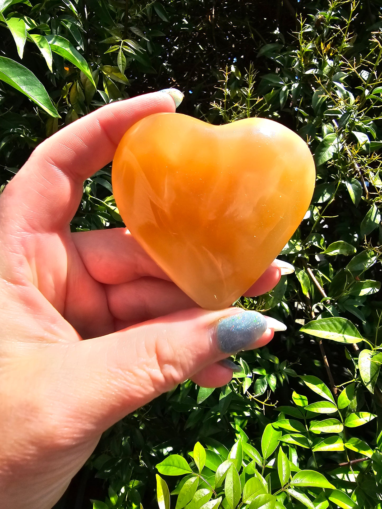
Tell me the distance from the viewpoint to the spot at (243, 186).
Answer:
The depth is 21.7 centimeters.
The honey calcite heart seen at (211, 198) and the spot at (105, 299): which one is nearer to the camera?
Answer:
Looks like the honey calcite heart seen at (211, 198).
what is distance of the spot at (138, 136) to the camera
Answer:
Approximately 22.0 centimeters.
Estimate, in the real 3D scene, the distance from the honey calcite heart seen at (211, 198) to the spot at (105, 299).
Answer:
Approximately 9.1 centimeters.
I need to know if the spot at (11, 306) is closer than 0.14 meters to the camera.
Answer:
No
